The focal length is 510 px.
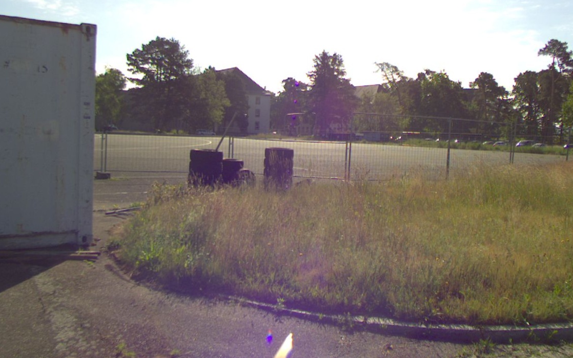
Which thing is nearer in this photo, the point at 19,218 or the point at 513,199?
the point at 19,218

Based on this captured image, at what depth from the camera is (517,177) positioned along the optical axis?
1065 centimetres

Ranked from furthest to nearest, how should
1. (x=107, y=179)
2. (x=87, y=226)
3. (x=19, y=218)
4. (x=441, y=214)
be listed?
(x=107, y=179), (x=441, y=214), (x=87, y=226), (x=19, y=218)

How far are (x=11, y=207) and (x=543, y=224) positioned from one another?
7.07 m

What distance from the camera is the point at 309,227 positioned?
22.8ft

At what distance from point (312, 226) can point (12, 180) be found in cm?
369

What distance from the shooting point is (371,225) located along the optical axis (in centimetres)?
675

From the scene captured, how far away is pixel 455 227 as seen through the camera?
6.59m

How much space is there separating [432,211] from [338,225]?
1.66 metres

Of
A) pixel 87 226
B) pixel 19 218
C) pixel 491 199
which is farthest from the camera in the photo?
pixel 491 199

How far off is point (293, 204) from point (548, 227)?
364 centimetres

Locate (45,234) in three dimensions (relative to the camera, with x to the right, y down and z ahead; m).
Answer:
(-2.84, 0.62, 6.04)

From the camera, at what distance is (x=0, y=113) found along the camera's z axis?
5.67 meters

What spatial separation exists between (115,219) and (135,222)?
1156mm

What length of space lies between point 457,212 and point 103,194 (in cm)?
681

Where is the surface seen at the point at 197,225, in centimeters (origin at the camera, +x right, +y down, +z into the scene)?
(-102, 51, 589)

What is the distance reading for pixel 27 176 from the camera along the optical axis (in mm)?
5855

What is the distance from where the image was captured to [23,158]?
583 cm

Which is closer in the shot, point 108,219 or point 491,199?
point 108,219

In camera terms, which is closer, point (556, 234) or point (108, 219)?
point (556, 234)

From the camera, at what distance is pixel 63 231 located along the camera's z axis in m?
6.14

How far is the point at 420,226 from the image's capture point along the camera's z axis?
6805 mm

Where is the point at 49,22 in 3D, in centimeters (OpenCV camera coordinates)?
(-274, -174, 580)
